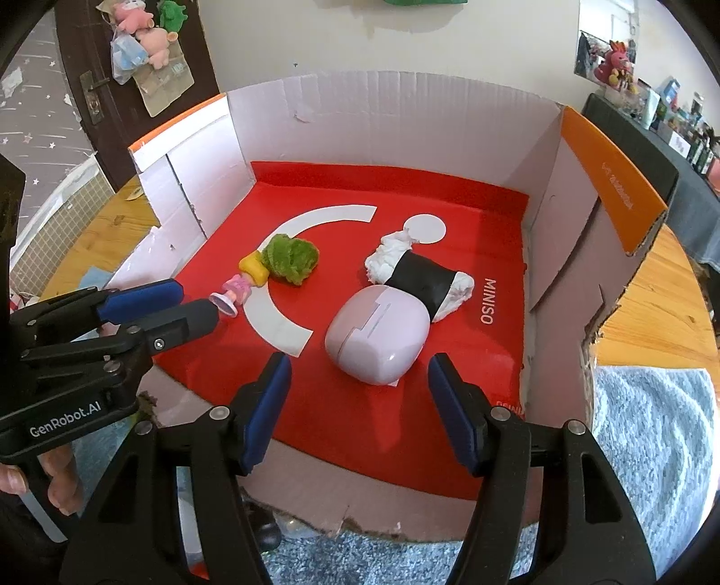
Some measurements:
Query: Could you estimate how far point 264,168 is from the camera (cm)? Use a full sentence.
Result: The estimated depth of point 264,168 from the camera is 24.5 centimetres.
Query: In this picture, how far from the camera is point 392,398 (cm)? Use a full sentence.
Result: Looking through the camera, point 392,398 is about 12.8 centimetres away.
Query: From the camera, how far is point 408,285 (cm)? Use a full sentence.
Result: Point 408,285 sits 14.9 centimetres from the camera.
